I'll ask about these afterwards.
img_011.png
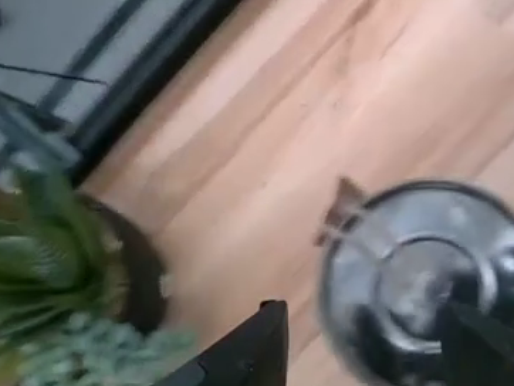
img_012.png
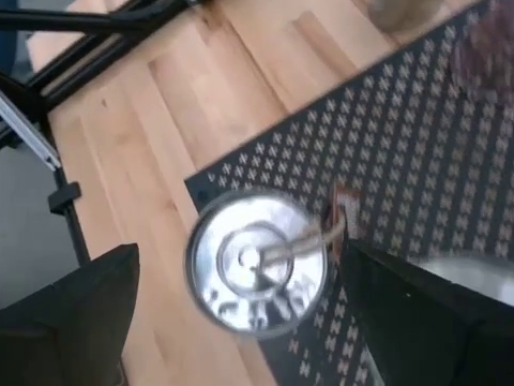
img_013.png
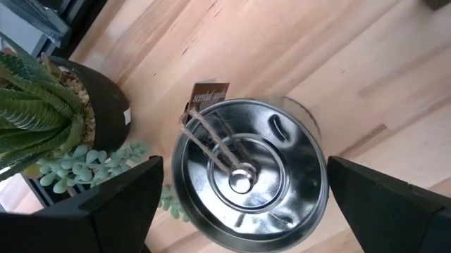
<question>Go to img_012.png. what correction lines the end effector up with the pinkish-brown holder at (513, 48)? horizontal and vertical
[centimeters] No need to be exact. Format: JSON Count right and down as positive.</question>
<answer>{"right_cm": 18, "down_cm": -7}</answer>
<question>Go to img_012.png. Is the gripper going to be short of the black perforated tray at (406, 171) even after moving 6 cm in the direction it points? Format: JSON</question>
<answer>{"result": true}</answer>
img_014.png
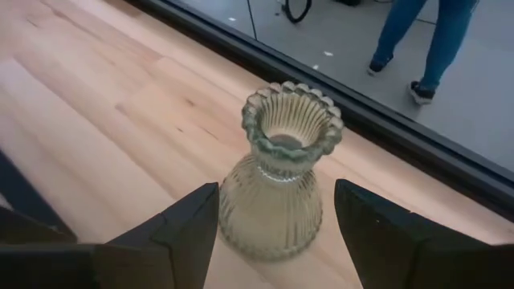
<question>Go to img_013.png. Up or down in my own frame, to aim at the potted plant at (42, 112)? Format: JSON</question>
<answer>{"result": "up"}</answer>
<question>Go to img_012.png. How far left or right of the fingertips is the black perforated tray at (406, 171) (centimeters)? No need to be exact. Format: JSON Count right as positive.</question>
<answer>{"right_cm": 13}</answer>
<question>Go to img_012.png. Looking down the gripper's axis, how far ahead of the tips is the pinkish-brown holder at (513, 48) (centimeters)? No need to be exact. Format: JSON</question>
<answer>{"result_cm": 13}</answer>
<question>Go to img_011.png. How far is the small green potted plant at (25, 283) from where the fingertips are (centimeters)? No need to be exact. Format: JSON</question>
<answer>{"result_cm": 15}</answer>
